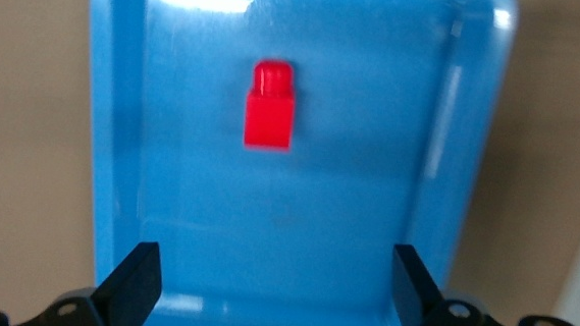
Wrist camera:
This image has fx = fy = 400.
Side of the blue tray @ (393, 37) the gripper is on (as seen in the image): left
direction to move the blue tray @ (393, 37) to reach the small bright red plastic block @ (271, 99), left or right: left
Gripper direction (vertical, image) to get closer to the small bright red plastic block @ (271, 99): up.
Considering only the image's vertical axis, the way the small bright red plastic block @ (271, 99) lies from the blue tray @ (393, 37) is down.
